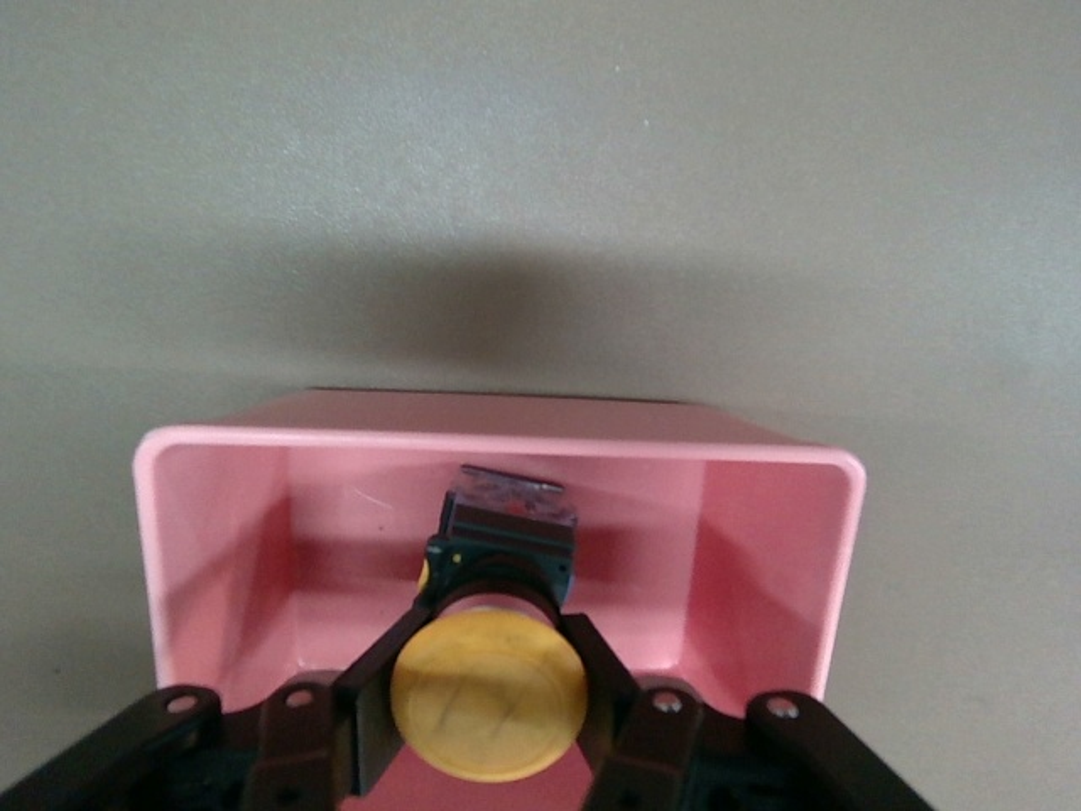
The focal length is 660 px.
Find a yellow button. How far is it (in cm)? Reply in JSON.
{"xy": [485, 683], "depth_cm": 12.3}
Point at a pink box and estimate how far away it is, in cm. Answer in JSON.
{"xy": [291, 511], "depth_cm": 19.8}
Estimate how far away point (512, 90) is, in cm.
18.1
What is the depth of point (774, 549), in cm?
16.9
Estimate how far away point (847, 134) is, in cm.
19.4
